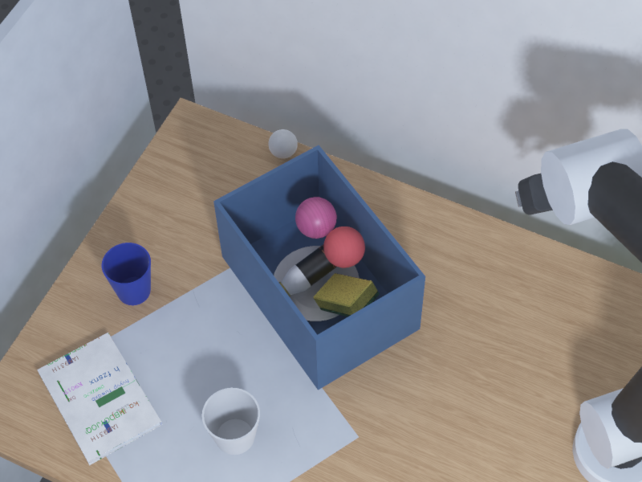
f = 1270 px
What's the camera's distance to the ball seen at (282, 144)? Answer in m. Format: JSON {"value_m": 2.23}
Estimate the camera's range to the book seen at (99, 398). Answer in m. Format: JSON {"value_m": 2.01}
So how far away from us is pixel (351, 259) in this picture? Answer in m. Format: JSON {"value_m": 2.02}
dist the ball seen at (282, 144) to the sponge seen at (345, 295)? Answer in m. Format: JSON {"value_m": 0.34}
